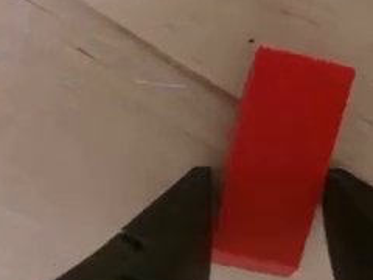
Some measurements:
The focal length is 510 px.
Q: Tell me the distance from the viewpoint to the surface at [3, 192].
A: Around 11.5 centimetres
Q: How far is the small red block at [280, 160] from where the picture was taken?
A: Around 10.3 centimetres
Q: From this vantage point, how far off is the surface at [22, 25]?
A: Around 10.5 centimetres
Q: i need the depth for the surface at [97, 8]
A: Around 10.3 centimetres
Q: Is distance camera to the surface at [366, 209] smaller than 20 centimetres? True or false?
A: True
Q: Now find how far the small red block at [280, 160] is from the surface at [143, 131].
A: Around 3.0 centimetres
